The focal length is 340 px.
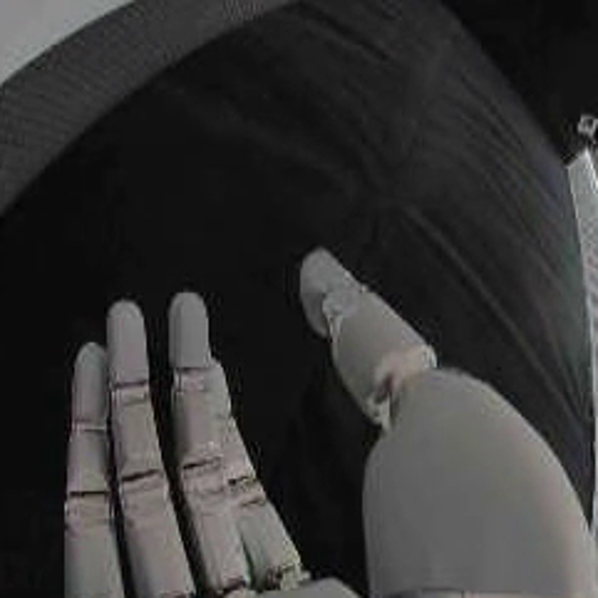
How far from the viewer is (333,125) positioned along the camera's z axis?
0.983 meters

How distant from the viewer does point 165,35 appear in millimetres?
322

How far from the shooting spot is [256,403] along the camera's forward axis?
0.563 meters

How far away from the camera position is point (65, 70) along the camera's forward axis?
0.222m

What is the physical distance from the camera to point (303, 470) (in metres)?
0.545

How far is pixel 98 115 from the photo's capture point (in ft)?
0.967

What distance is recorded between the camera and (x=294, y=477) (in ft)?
1.766

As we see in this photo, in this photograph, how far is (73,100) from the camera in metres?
0.249
